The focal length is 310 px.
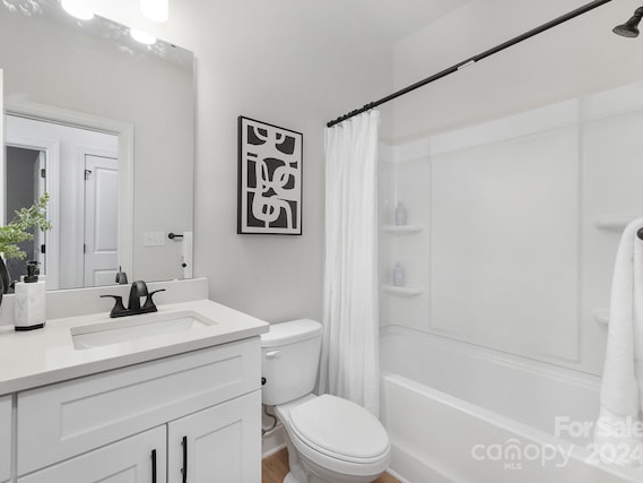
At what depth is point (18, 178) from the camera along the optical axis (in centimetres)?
108

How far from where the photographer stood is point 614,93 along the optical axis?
1602mm

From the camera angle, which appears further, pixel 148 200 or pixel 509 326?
pixel 509 326

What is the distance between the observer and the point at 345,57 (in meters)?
2.14

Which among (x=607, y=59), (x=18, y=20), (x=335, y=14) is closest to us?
(x=18, y=20)

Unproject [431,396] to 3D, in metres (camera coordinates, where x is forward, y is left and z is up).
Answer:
(1.51, -0.51, -0.73)

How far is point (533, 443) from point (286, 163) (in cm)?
169

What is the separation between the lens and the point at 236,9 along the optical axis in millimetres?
1632

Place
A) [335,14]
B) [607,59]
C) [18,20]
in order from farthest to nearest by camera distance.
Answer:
[335,14] → [607,59] → [18,20]

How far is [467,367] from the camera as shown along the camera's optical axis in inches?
82.2

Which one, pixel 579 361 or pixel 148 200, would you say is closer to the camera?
pixel 148 200

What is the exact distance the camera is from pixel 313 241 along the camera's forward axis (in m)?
2.00

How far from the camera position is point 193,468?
92cm

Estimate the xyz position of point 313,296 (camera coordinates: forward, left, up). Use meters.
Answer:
(2.01, 0.06, -0.35)

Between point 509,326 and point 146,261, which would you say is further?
point 509,326

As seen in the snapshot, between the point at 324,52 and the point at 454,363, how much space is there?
2.22m

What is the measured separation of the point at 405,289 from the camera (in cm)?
241

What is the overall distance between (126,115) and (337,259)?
1.28 metres

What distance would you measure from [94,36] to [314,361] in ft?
5.82

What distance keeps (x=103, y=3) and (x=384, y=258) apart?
2199mm

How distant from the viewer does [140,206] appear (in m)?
1.36

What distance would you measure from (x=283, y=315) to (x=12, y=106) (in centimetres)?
148

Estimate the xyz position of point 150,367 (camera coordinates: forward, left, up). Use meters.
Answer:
(0.84, 0.47, -0.34)
